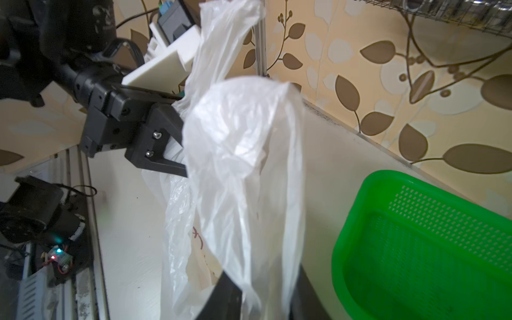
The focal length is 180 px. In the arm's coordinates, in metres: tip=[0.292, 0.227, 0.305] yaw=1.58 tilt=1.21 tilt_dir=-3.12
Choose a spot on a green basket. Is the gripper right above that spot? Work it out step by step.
Green basket: at (422, 255)
Spot straight below the gripper: (268, 312)
Gap right in the image ~ 0.301 m
Gap up in the image ~ 0.080 m
Image right, in the arm's axes = (cos(yaw), sin(yaw)) = (cos(1.58), sin(1.58)) = (-0.009, 1.000)
Image up, in the arm's axes = (-sin(yaw), cos(yaw)) = (-1.000, -0.009)
Move = gap right * image right + gap up * image up = 0.301 * (-0.009, 1.000) + 0.080 * (-1.000, -0.009) = (-0.083, 0.300) m
Goal = tip + move = (0.292, 0.227) + (-0.083, 0.300) = (0.209, 0.527) m
Length of the move = sqrt((-0.083)**2 + 0.300**2) = 0.311 m
Lined up (within 0.02 m)? 0.311 >= 0.02, so no
